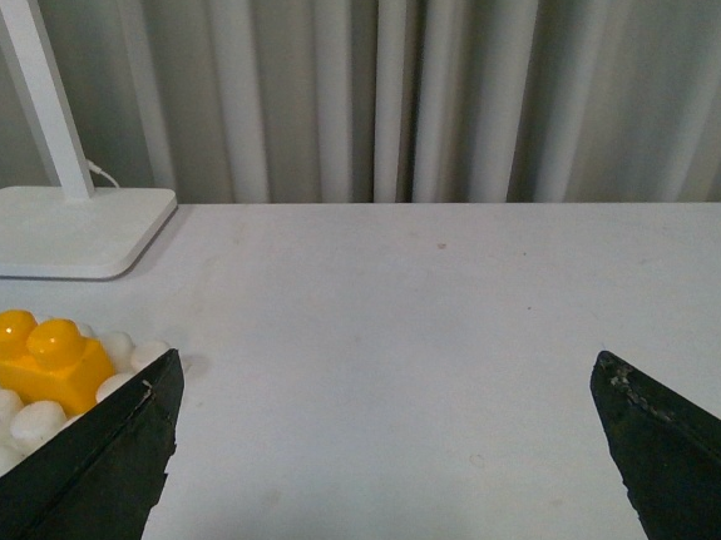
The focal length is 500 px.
- Depth of the yellow block located at (44, 361) from the viewer? Report lengths in mm. Tell me briefly.
- The depth is 256 mm.
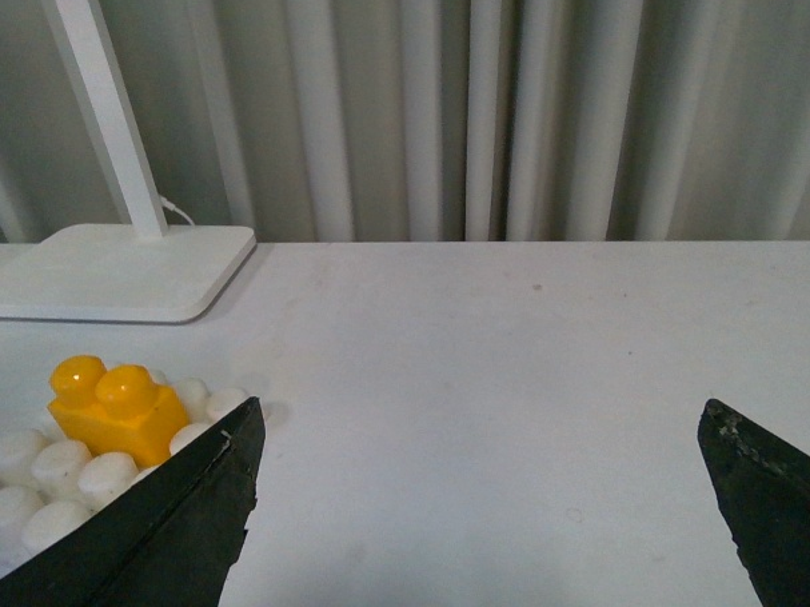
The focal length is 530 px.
- Depth of the yellow block located at (114, 410) from the viewer? Report lengths in mm. Tell me briefly.
- The depth is 256 mm.
